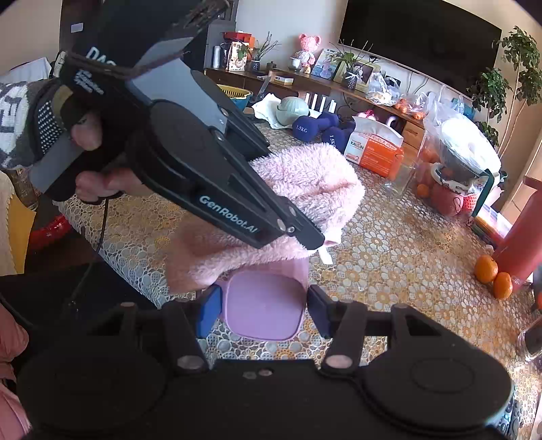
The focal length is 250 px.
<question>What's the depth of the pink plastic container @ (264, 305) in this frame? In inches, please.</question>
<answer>Somewhere near 5.3 inches.</answer>
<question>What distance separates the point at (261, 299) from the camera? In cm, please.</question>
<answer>Roughly 13.5 centimetres.</answer>
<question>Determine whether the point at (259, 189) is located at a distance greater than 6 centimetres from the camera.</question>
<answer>yes</answer>
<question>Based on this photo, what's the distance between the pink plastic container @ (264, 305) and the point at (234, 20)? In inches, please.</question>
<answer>I'd say 117.7 inches.</answer>
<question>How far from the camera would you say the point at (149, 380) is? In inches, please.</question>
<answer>Roughly 1.8 inches from the viewpoint.</answer>
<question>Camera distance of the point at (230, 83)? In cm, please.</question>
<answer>That's 210.5 centimetres.</answer>
